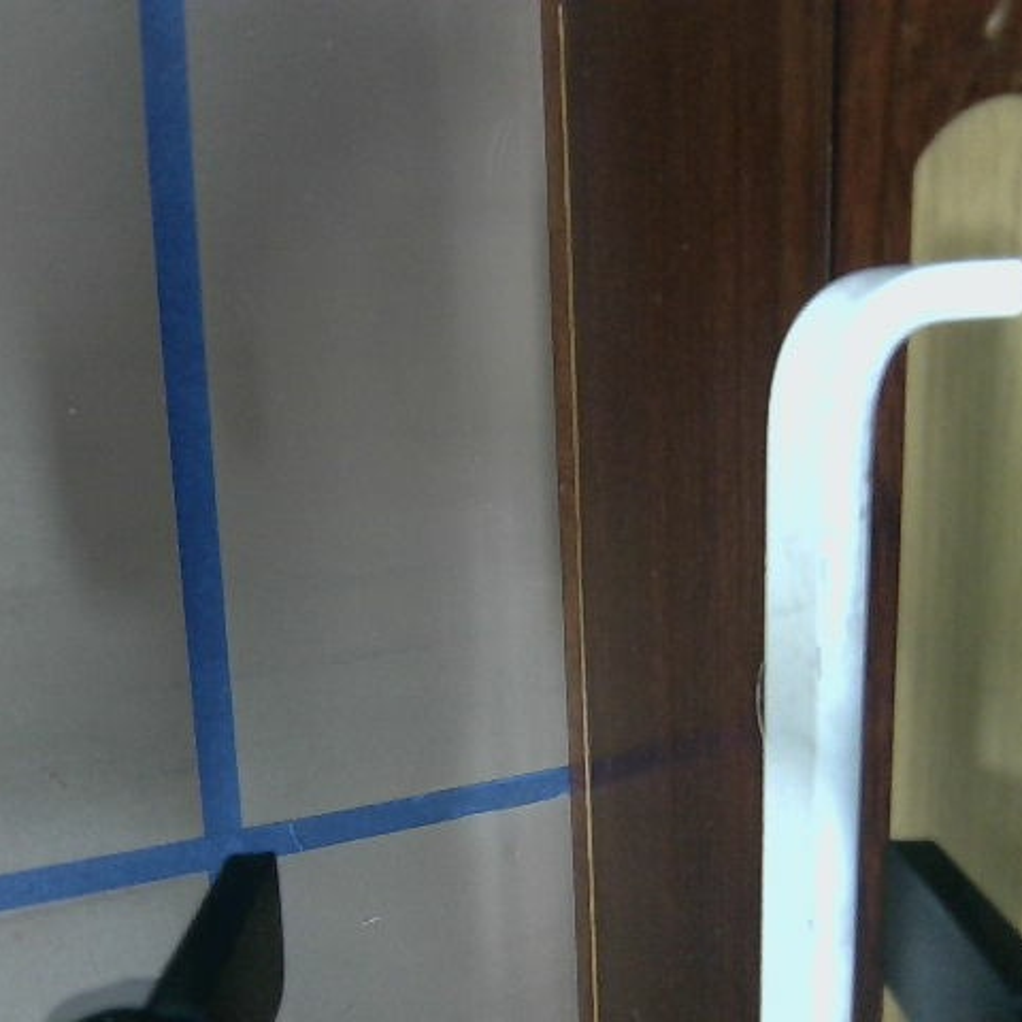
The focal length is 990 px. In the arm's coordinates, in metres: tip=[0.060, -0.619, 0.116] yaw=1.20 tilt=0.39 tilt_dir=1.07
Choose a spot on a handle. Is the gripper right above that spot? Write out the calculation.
Handle: pixel (848, 331)
Where the gripper would land: (374, 656)
Gap right in the picture ≈ 0.022 m
Gap up in the picture ≈ 0.084 m
Picture right, in the arm's axes = (cos(yaw), sin(yaw)) = (cos(1.20), sin(1.20)) = (0.362, 0.932)
Picture up, in the arm's axes = (-sin(yaw), cos(yaw)) = (-0.932, 0.362)
Move = gap right · picture right + gap up · picture up = 0.022 · (0.362, 0.932) + 0.084 · (-0.932, 0.362) = (-0.070, 0.051) m
Goal = tip + move = (0.060, -0.619) + (-0.070, 0.051) = (-0.010, -0.568) m
Distance to move = √((-0.070)² + 0.051²) = 0.087 m
Lined up (within 0.02 m)? 0.087 ≥ 0.02, so no
